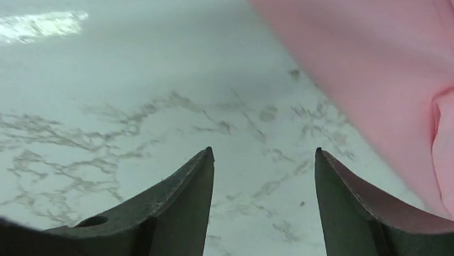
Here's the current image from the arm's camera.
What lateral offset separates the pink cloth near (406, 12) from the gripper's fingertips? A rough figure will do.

Right by 10 centimeters.

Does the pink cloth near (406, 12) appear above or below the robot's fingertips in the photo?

Above.

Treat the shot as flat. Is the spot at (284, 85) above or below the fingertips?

Above.

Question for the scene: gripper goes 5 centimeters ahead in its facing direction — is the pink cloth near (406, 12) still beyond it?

Yes.

